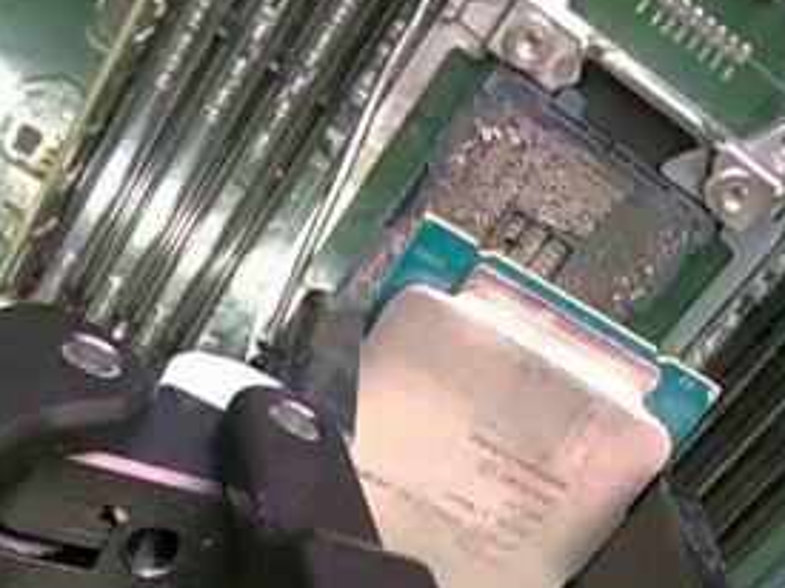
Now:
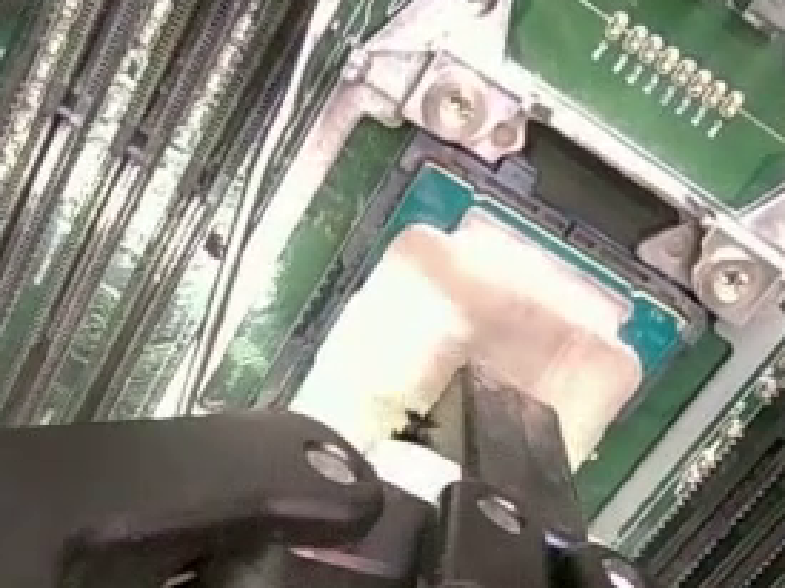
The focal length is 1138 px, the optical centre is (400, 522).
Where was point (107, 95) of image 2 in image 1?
[252, 22]
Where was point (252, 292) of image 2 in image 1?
[355, 188]
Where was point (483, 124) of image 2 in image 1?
[549, 59]
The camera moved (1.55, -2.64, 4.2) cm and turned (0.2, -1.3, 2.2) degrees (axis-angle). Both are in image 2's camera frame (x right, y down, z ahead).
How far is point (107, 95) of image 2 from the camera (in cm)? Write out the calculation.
In image 1: (252, 22)
Lens distortion: small
Corrected for the turn = (252, 22) rotated by (-0.2, 1.3, -2.2) degrees = (259, 34)
Disparity in x = 259 - 107 = 152 px
Pixels from centre = 259 - 400 = -141 px
Depth = (focal length * move right - pixels from centre * move ahead) / disparity = (1138 * 1.55 - (-141) * 4.2) / 152 = (1763.9 - (-592.2)) / 152 = 2356.1 / 152 = 15.5 cm
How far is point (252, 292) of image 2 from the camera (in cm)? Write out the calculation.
In image 1: (355, 188)
Lens distortion: small
Corrected for the turn = (355, 188) rotated by (-0.2, 1.3, -2.2) degrees = (368, 194)
Disparity in x = 368 - 252 = 116 px
Pixels from centre = 368 - 400 = -32 px
Depth = (focal length * move right - pixels from centre * move ahead) / disparity = (1138 * 1.55 - (-32) * 4.2) / 116 = (1763.9 - (-134.4)) / 116 = 1898.3 / 116 = 16.4 cm
